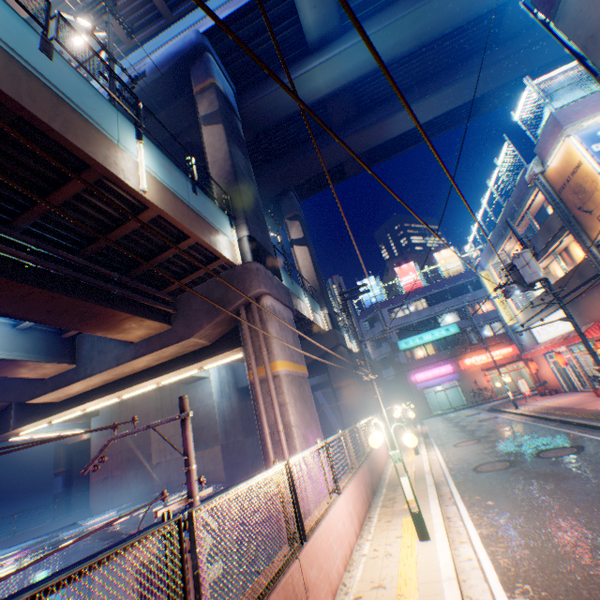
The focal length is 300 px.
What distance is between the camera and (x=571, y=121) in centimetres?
1353

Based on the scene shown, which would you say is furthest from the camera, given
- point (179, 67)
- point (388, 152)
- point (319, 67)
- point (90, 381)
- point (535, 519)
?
point (388, 152)

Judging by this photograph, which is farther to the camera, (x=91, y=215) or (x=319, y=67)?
(x=319, y=67)

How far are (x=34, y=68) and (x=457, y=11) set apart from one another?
2500 cm

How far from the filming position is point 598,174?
12477 millimetres

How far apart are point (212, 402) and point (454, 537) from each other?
19.0 meters

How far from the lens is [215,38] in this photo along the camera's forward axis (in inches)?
749

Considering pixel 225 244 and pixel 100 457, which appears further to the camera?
pixel 225 244

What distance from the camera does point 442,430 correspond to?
22234mm

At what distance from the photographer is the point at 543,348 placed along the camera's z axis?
20.9 metres

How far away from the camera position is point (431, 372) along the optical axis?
3825 centimetres

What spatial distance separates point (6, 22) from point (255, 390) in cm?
1086

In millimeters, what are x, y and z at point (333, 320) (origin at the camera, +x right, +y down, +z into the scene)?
(2877, 1743, 25938)

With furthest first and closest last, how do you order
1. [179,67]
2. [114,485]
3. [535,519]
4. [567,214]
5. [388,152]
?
1. [388,152]
2. [114,485]
3. [179,67]
4. [567,214]
5. [535,519]

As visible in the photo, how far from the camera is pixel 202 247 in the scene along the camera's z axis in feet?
37.0

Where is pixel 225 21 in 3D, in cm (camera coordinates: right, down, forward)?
(-451, -1688, 1816)

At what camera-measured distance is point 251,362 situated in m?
11.2

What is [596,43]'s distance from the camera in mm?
7980

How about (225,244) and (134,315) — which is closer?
(134,315)

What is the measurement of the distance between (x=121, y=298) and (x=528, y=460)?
14.9 meters

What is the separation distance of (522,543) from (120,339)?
14.6 meters

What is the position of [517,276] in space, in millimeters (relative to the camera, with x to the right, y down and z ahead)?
(11398, -1250, 15688)

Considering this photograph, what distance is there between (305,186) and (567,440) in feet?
96.5
